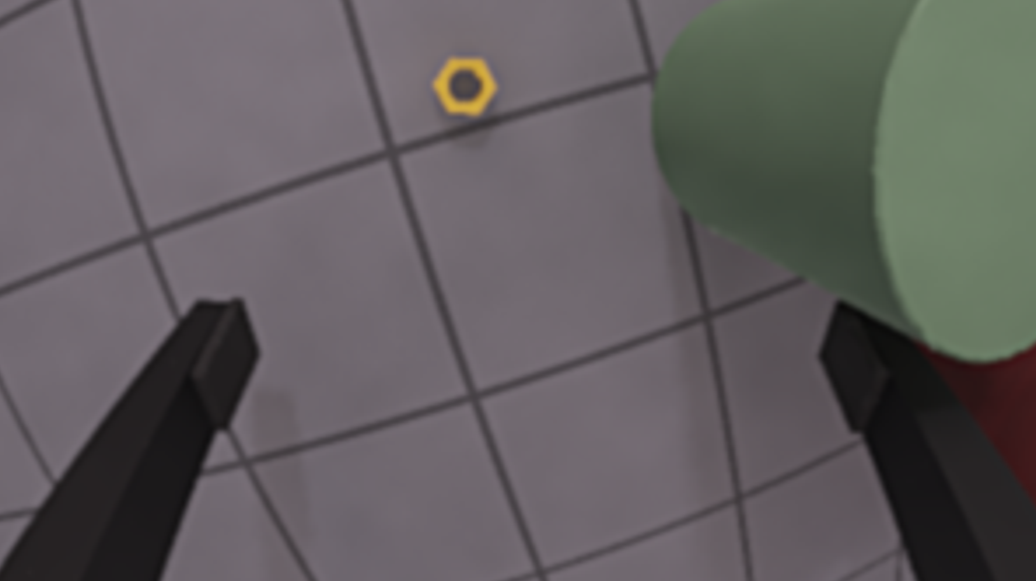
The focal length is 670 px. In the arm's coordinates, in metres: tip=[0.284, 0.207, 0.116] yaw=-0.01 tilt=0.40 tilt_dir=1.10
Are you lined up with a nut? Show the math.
Nut: pixel (484, 85)
Where the gripper would land: (516, 287)
Error right in the image ≈ -0.006 m
Error up in the image ≈ 0.040 m
Image right, in the arm's axes = (cos(yaw), sin(yaw)) = (cos(-0.01), sin(-0.01)) = (1.000, -0.010)
Image up, in the arm's axes = (-sin(yaw), cos(yaw)) = (0.010, 1.000)
Move = error right × image right + error up × image up = -0.006 × (1.000, -0.010) + 0.040 × (0.010, 1.000) = (-0.006, 0.040) m
New position = tip + move = (0.284, 0.207) + (-0.006, 0.040) = (0.278, 0.247) m
Distance to move = √((-0.006)² + 0.040²) = 0.040 m
Lined up (within 0.02 m)? 0.040 ≥ 0.02, so no
